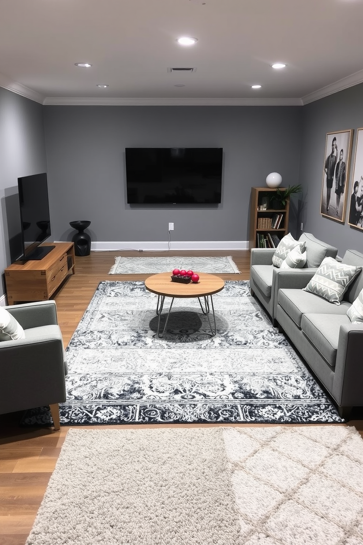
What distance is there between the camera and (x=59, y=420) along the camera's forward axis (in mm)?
2723

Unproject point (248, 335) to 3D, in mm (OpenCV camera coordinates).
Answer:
(621, 580, 4039)

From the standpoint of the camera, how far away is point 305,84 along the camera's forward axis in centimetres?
553

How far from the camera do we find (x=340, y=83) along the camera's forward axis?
523 cm

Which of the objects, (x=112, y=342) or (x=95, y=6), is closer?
(x=95, y=6)

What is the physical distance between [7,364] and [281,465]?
1.64 m

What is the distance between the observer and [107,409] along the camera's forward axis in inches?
114

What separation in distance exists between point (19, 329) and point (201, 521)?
1557 mm

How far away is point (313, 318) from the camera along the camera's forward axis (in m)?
3.28

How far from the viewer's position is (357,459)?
7.91 ft

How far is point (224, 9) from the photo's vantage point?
2693 mm

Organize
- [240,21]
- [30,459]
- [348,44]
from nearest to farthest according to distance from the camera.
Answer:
1. [30,459]
2. [240,21]
3. [348,44]

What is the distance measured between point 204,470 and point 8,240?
12.1 ft

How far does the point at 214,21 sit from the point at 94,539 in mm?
3088

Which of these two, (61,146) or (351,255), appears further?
(61,146)

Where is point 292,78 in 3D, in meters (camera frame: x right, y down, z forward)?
(1.28, -2.25, 5.05)

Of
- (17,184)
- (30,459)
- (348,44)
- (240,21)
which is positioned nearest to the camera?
(30,459)

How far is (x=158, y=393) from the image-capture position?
3.08m

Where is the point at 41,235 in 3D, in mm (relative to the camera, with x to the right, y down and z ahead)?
(-1827, -480, 5703)

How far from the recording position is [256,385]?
3168 millimetres

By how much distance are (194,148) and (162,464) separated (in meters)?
5.66

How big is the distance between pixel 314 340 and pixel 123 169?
5.02m

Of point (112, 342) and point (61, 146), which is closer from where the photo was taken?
point (112, 342)
